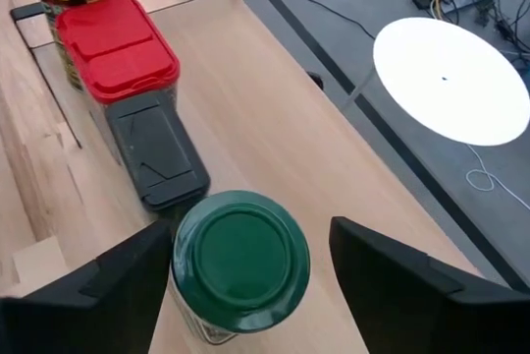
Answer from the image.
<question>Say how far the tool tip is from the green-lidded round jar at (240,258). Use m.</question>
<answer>approx. 0.013 meters</answer>
